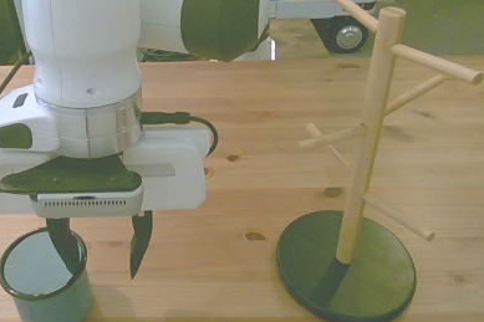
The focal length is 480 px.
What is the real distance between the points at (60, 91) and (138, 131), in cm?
8.0
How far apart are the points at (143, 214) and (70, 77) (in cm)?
16.8
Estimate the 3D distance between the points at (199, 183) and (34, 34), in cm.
19.3
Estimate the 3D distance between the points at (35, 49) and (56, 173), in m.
0.124
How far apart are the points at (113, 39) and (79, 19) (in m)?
0.029
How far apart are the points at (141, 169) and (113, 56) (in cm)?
11.9
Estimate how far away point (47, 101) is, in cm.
36.8
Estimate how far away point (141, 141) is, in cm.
40.8
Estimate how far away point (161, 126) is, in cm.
41.6
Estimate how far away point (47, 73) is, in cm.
35.8
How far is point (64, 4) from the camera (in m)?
0.322
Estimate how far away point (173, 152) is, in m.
0.411
